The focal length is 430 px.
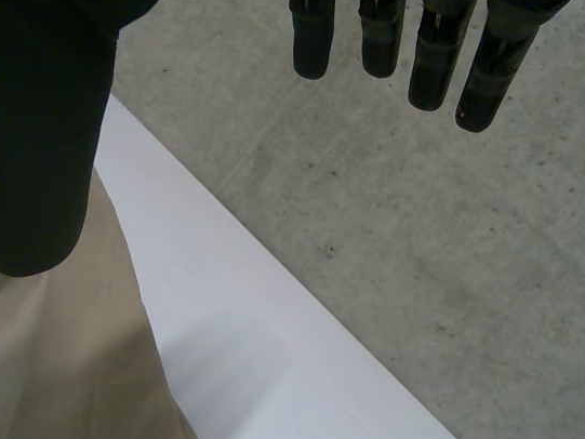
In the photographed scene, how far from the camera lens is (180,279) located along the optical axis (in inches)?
19.19

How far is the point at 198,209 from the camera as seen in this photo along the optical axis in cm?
65.8

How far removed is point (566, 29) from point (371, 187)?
319 mm

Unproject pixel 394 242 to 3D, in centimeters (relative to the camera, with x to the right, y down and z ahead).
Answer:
(15.3, 3.5, 64.1)

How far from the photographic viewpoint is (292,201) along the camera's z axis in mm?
690

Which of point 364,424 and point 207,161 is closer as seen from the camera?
point 364,424

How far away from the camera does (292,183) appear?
0.686 m

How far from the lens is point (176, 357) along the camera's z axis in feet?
1.303

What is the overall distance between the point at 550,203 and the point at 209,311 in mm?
465

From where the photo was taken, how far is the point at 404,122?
61.7 cm

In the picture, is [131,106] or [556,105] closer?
[556,105]

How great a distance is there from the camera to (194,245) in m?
0.563

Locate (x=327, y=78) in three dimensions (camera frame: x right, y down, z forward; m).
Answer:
(0.053, -0.215, 0.649)

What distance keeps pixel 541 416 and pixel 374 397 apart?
0.807ft

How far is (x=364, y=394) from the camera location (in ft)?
1.864

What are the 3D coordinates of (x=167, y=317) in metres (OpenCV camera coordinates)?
(-0.126, 0.098, 0.428)

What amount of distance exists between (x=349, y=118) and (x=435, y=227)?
206 mm

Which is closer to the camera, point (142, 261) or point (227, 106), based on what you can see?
point (142, 261)

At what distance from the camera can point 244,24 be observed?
68.5cm

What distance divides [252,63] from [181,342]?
18.23 inches

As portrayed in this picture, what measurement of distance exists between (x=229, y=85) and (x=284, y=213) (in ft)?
0.753
